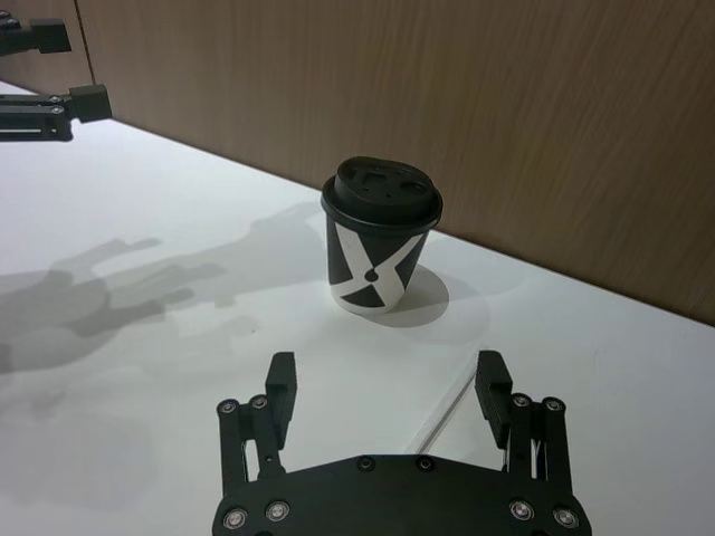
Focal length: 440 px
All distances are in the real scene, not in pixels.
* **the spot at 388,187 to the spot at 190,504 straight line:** 23.1 cm.
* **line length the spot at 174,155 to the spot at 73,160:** 11.2 cm.
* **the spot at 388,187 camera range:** 31.5 cm.
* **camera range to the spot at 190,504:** 23.5 cm.
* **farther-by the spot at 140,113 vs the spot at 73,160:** 7.8 cm.
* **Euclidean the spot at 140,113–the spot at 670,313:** 66.7 cm.
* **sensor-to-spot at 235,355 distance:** 31.5 cm.
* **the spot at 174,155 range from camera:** 55.2 cm.
